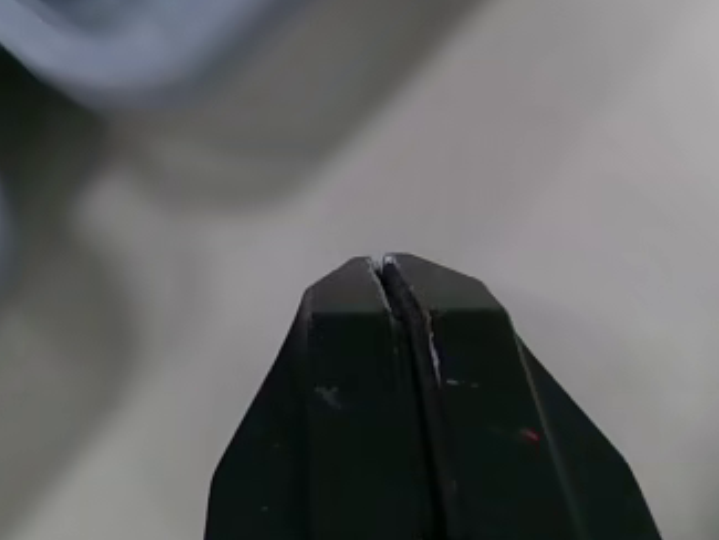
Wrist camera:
Would you say the point at (x=257, y=423) or the point at (x=253, y=231) is farther from the camera? point at (x=253, y=231)
Would you say the point at (x=596, y=452) or the point at (x=49, y=434) is farther from the camera? point at (x=49, y=434)
Is the point at (x=91, y=324) less than 20 centimeters out from the lens? Yes
How far away from the viewer does the point at (x=372, y=233) sit? (Unit: centimetres) Digits only. 10.2
The point at (x=549, y=189) — depth? (Unit: centimetres) Digits only. 10.5
